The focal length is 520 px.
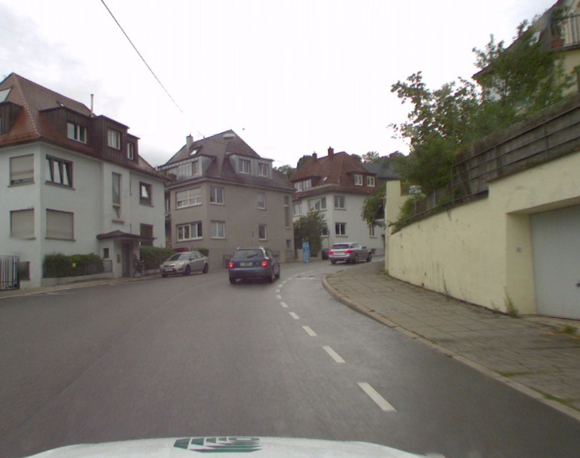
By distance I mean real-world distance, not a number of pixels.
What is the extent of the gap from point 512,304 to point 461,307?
1047 mm

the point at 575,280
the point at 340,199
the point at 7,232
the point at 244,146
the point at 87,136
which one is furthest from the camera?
the point at 340,199

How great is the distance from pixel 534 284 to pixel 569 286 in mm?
958

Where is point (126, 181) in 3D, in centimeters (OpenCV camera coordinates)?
(-1123, -316, 3404)

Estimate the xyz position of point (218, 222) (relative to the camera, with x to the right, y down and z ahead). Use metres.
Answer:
(-6.73, -0.55, 46.09)

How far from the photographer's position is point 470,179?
13.0m

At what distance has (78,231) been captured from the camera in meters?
29.3

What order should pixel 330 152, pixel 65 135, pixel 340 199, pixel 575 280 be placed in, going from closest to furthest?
pixel 575 280
pixel 65 135
pixel 340 199
pixel 330 152

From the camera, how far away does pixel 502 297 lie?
10982 millimetres

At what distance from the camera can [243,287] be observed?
719 inches

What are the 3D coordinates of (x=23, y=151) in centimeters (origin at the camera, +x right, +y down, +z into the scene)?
(-1485, -426, 2709)

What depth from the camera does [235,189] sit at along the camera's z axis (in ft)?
158

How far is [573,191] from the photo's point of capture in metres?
9.05

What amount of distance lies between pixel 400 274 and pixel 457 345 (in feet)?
33.6

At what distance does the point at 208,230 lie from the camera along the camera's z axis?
1765 inches

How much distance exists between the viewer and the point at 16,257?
2673 cm

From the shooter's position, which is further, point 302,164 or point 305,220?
point 302,164

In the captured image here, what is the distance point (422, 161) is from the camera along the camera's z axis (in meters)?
15.5

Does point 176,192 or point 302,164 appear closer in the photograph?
point 176,192

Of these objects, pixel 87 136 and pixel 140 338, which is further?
pixel 87 136

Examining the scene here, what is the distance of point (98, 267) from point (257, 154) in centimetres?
2710

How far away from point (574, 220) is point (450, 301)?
346 cm

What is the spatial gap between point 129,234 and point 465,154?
22820mm
